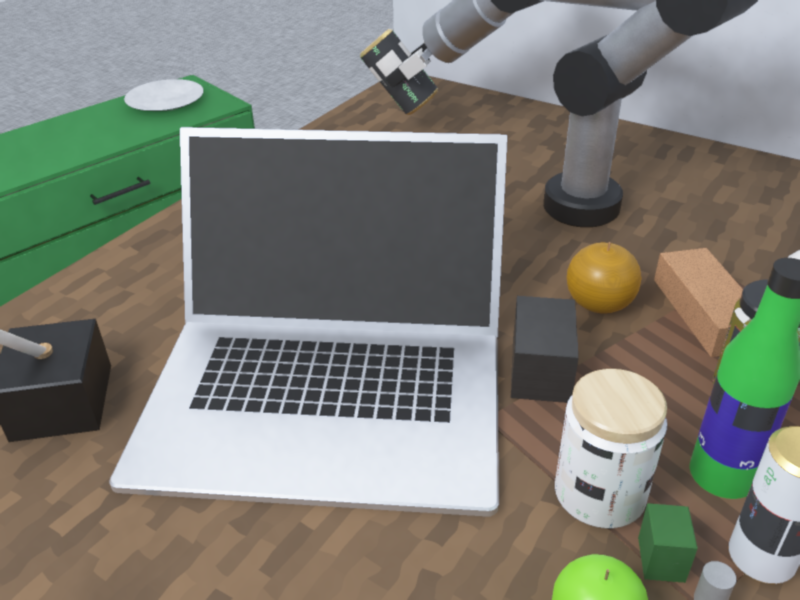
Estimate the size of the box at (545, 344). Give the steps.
Actual size ≈ 10.9 cm
Edges: (542, 400), (549, 298)
Apparent size = √((549 − 542)² + (400 − 298)²) = 102 px
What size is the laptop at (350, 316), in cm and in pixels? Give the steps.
Actual size ≈ 35.6 cm
Edges: (185, 306), (497, 326)
Apparent size = √((497 − 185)² + (326 − 306)²) = 313 px
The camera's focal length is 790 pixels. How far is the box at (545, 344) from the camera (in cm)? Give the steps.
Depth = focal length × actual size ÷ apparent size = 790 × 10.9 ÷ 102 = 84.4 cm
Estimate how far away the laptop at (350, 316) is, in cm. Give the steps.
Depth = focal length × actual size ÷ apparent size = 790 × 35.6 ÷ 313 = 89.9 cm
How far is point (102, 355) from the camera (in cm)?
82.9
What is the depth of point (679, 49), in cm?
122.2
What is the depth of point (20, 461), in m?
0.756
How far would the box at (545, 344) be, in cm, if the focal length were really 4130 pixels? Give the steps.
Depth = focal length × actual size ÷ apparent size = 4130 × 10.9 ÷ 102 = 441.3 cm
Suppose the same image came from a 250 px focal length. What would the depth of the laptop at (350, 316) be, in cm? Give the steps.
Depth = focal length × actual size ÷ apparent size = 250 × 35.6 ÷ 313 = 28.4 cm
